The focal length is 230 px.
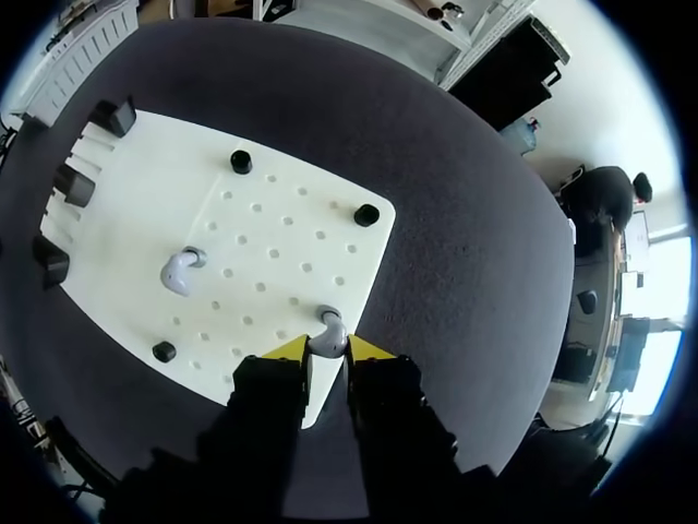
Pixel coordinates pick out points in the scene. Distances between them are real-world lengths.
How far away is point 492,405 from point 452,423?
2.39 inches

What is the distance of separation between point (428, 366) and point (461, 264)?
82mm

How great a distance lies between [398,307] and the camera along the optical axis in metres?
0.145

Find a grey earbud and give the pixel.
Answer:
(329, 329)

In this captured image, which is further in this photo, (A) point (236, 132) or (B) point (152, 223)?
(A) point (236, 132)

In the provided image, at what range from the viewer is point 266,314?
0.122m

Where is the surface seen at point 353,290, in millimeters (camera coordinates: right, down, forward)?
(11, 21, 135)

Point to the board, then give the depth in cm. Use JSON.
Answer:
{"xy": [285, 229], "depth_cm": 12.9}

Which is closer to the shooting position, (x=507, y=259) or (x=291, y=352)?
(x=291, y=352)

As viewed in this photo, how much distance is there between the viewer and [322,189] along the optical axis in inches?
5.39

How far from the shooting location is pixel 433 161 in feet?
0.548

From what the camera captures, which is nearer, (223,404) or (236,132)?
(223,404)

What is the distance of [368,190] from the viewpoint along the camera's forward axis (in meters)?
0.149

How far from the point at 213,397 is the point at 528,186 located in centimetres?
37.8

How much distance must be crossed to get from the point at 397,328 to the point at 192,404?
0.148 metres

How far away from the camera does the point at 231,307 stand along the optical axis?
0.117m

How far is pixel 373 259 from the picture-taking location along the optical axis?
0.139m

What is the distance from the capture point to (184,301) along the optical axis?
0.111 meters

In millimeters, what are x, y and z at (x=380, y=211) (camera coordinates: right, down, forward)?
(28, -28, 144)
